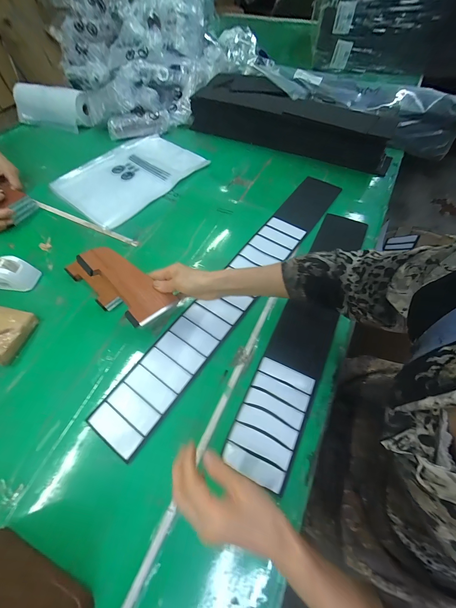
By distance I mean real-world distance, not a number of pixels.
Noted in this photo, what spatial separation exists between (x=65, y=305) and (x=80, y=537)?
0.366 m

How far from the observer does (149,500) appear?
333 millimetres

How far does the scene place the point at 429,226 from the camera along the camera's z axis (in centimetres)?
154.0

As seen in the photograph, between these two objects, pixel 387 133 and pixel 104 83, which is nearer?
pixel 387 133

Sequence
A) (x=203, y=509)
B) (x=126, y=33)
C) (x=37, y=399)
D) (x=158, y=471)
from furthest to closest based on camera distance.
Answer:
(x=126, y=33)
(x=37, y=399)
(x=158, y=471)
(x=203, y=509)

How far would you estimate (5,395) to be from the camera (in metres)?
0.411

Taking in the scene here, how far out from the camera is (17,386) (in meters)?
0.418

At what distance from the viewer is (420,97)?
68.0cm

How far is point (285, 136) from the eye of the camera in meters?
0.715

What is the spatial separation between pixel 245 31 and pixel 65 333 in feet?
4.144

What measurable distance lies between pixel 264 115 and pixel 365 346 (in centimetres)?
68.3

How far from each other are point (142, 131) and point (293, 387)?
889 millimetres

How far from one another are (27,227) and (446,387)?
33.58 inches

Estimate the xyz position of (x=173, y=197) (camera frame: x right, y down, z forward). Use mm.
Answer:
(-144, -283, 655)

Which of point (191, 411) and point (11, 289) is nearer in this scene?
point (191, 411)

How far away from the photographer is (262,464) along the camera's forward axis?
346 millimetres

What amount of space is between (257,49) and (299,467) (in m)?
1.347

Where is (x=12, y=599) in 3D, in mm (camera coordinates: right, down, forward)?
(-203, 279, 233)

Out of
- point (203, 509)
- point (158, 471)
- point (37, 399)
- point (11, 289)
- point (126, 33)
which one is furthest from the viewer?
point (126, 33)

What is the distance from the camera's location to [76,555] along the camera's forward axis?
305mm

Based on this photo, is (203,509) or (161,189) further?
(161,189)

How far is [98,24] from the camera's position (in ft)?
2.688

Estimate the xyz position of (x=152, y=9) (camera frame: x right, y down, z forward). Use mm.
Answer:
(-238, -924, 777)
